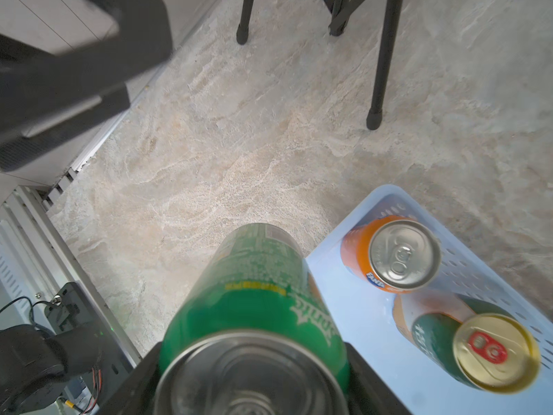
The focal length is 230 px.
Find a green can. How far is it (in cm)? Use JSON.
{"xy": [255, 351], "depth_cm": 6.6}
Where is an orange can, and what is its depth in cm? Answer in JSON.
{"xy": [389, 251], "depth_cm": 19.9}
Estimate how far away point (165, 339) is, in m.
0.074
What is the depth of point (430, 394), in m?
0.275
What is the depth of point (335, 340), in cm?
7.2
